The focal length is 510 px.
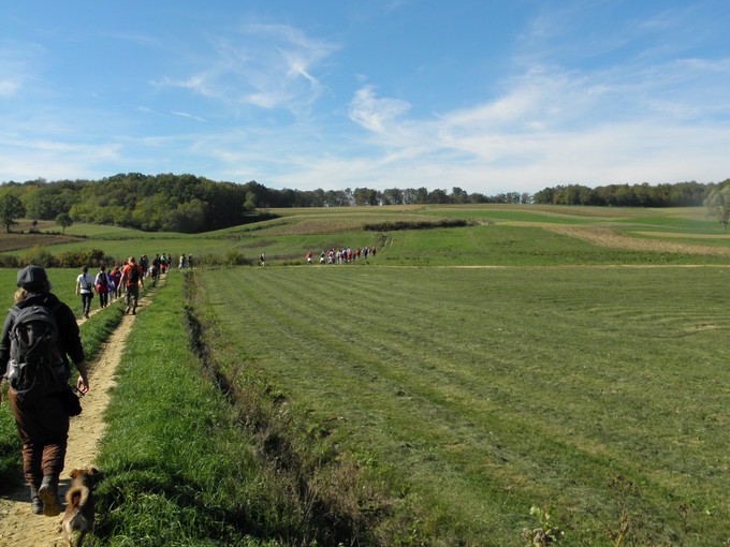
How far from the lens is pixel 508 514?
18.5ft

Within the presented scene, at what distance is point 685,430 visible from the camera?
7.88m

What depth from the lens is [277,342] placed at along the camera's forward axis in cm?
1482

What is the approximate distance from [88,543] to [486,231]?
67524 millimetres

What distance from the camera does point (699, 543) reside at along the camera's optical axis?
16.7 ft

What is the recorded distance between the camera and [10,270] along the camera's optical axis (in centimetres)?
4437

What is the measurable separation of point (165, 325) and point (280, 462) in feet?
35.3

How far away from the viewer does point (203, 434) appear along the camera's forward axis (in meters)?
6.70

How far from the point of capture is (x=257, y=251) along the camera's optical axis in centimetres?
6125

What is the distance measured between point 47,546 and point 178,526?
1032 mm

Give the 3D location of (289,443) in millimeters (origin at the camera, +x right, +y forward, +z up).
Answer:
(-1086, 7471, -2458)

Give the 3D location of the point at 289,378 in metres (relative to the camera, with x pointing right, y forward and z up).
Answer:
(-1.62, 11.11, -2.26)

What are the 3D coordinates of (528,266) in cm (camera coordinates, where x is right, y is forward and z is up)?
(1431, 4380, 60)

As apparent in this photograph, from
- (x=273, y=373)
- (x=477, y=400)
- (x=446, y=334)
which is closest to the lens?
(x=477, y=400)

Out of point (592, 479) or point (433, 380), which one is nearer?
point (592, 479)

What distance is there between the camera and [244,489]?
17.4ft

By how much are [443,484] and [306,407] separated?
3456mm

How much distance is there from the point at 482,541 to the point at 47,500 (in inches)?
158

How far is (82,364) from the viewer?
5058 millimetres

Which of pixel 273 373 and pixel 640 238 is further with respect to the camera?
pixel 640 238

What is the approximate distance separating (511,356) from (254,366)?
6295 mm

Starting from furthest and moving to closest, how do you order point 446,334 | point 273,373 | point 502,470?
point 446,334 > point 273,373 > point 502,470

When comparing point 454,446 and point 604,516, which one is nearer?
point 604,516
